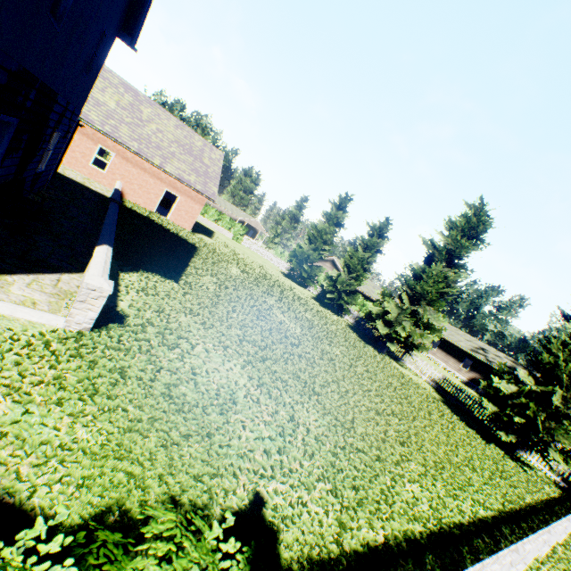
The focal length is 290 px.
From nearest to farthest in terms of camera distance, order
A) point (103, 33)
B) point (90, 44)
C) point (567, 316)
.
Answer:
point (90, 44) → point (103, 33) → point (567, 316)

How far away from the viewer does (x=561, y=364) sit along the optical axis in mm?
14109

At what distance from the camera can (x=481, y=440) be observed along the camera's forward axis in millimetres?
15055

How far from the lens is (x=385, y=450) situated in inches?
304

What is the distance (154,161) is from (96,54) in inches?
502

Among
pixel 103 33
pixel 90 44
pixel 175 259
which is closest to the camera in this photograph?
pixel 90 44

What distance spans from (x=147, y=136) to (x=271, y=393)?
23205 millimetres

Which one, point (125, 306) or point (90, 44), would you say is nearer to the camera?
point (125, 306)

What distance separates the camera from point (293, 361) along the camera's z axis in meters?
9.87

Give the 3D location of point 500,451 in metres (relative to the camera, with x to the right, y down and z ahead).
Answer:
(11.53, 8.89, 15.34)

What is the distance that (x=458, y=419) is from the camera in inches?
637

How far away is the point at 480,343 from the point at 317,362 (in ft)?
141

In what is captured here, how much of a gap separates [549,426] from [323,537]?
1587cm

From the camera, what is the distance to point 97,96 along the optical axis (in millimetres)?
20328

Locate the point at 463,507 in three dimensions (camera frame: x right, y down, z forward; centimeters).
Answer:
(460, 573, 738)

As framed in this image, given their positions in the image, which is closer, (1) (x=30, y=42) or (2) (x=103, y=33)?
(1) (x=30, y=42)

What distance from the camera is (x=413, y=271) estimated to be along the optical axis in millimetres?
22062

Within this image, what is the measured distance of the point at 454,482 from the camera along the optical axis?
8.39 metres

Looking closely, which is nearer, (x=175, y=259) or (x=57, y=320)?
(x=57, y=320)

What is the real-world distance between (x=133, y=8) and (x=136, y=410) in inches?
550

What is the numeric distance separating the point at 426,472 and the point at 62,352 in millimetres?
9050

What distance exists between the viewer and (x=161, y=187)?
22531 mm

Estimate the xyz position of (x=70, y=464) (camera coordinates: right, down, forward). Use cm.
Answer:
(-242, 202, 322)
